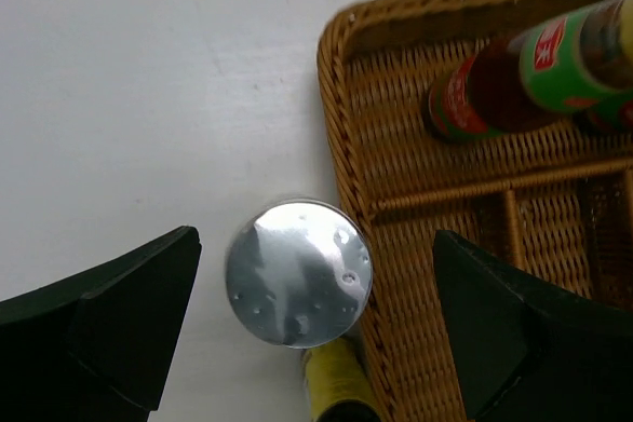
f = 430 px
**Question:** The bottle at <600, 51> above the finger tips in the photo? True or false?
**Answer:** true

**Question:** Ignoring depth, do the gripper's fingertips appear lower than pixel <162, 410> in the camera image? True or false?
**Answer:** false

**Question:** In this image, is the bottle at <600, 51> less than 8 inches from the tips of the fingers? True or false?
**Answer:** true

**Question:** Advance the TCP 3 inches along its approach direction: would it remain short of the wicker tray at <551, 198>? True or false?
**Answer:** true

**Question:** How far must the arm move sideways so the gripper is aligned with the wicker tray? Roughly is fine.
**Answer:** 7 inches right

